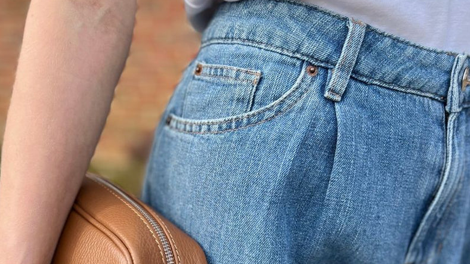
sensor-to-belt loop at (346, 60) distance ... 57 cm.
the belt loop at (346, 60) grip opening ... 1 cm.
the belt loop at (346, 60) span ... 5 cm.
